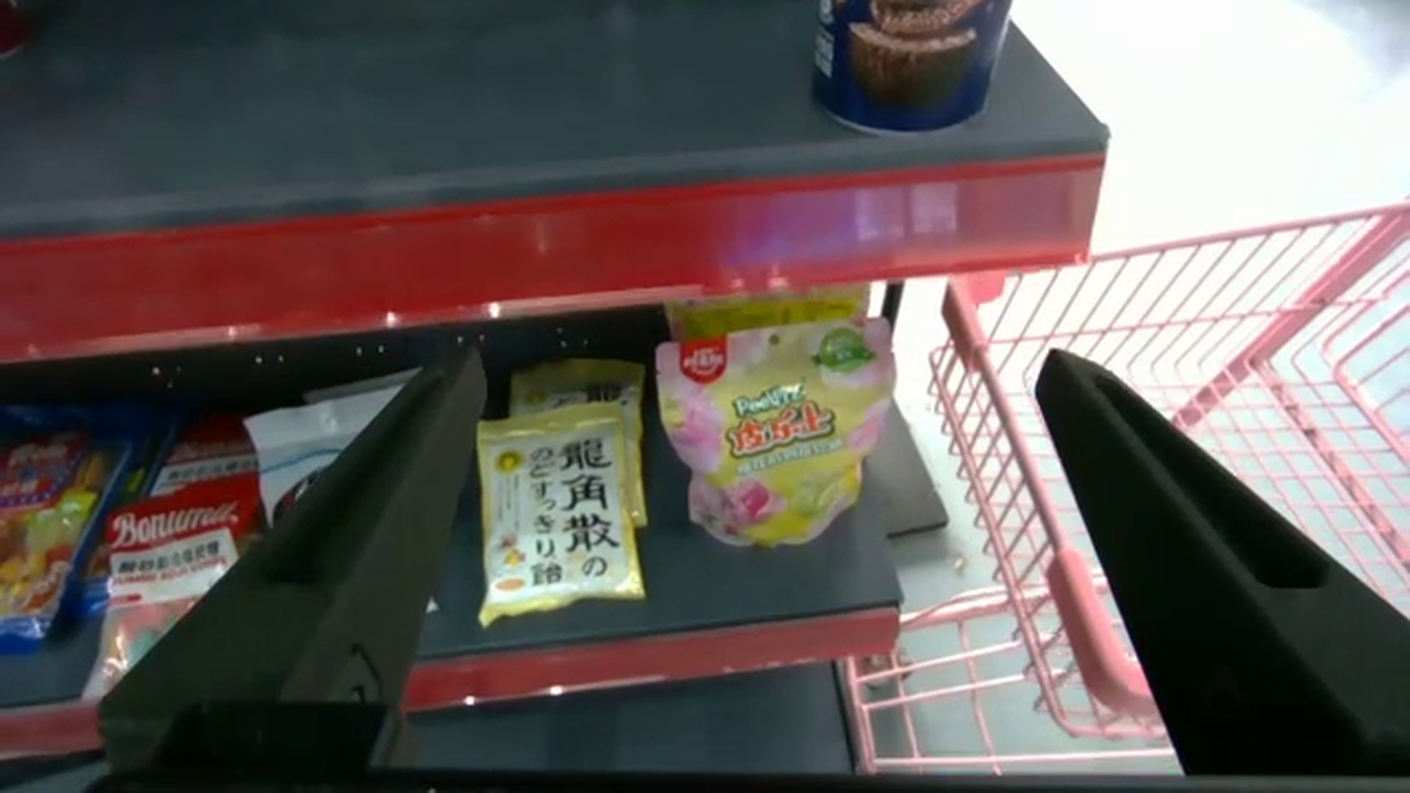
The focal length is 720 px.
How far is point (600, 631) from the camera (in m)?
0.571
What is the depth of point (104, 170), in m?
0.259
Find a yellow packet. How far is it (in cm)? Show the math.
Location: (560, 538)
Opposite edges: (482, 520), (624, 503)
Size in the image = sqrt((624 - 482)**2 + (520 - 503)**2) = 143 px
Actual size ~ 12.2 cm
Distance = focal length * actual size / size in the image = 720 * 12.2 / 143 = 61.4 cm
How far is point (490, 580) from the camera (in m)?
0.582
